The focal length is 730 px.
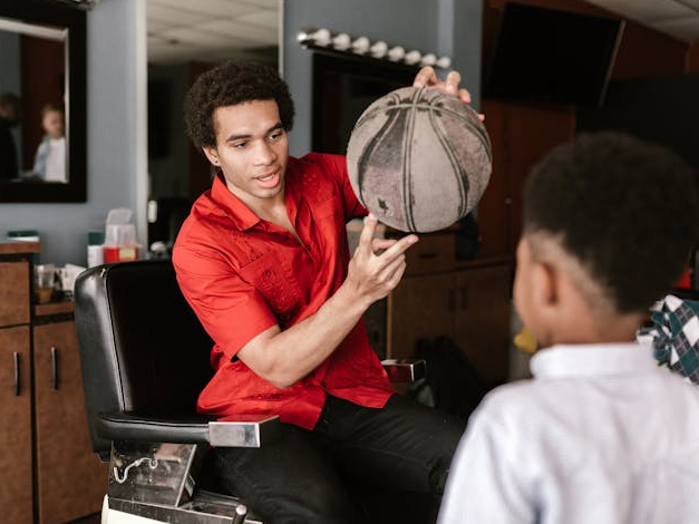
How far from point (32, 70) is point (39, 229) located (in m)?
0.59

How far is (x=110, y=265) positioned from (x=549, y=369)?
1080 millimetres

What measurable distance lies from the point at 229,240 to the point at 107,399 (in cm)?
43

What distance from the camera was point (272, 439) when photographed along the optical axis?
1.31 metres

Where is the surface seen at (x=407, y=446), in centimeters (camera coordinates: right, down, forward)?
(12, 40, 158)

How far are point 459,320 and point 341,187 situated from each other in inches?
92.7

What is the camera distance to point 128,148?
9.96 feet

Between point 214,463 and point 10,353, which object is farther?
point 10,353

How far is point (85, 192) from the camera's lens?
9.50 ft

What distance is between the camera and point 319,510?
132 centimetres

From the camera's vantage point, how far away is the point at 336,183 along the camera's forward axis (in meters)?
1.82

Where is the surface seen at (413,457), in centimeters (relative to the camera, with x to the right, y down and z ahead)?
(14, 42, 156)

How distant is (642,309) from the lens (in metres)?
0.91

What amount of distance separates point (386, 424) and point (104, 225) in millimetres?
1811

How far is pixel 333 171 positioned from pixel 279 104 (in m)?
0.23

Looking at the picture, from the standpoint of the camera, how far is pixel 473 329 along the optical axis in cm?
417

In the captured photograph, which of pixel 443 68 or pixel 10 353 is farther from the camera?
pixel 443 68

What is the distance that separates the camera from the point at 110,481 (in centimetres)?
155

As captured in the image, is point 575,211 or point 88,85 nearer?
point 575,211

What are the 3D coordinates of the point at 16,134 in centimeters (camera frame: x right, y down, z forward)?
(-123, -47, 271)

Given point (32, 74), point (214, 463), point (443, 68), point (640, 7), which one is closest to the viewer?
point (214, 463)

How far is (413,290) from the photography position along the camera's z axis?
3.71m

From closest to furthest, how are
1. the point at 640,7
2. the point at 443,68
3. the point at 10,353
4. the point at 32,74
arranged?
the point at 10,353
the point at 32,74
the point at 443,68
the point at 640,7
